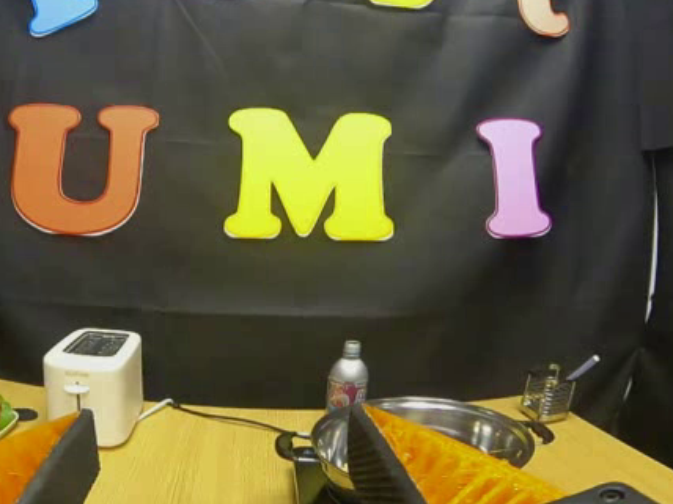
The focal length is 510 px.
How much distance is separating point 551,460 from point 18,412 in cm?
81.6

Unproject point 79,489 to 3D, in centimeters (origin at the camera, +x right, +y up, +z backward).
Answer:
(-6.8, -7.9, -11.5)

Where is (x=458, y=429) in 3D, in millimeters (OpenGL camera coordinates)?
(172, -270, -629)

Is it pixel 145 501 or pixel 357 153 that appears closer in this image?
pixel 145 501

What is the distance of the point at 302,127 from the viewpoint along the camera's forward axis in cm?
98.9

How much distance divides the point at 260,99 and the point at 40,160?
46.5 cm

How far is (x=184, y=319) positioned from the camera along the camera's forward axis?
93.0 cm

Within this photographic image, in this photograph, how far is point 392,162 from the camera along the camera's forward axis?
1.040 metres

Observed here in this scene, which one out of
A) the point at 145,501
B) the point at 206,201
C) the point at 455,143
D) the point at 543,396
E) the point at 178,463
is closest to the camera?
the point at 145,501

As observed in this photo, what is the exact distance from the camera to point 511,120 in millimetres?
1072

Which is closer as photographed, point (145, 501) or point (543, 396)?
point (145, 501)

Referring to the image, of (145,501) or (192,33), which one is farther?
(192,33)

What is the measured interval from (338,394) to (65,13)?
3.268 ft

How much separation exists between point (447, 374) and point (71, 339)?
766 millimetres

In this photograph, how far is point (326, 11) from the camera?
3.251ft

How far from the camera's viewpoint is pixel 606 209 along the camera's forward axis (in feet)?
3.516

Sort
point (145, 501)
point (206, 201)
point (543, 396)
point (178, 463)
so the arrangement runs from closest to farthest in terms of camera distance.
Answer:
point (145, 501)
point (178, 463)
point (543, 396)
point (206, 201)

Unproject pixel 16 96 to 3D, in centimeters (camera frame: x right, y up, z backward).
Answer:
(-62.9, 34.8, -80.8)

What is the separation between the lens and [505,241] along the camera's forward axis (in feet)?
3.515

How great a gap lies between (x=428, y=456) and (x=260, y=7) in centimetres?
107.3

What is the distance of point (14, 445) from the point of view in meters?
0.105

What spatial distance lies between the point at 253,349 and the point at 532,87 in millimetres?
916

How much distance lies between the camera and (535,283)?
1.083 m
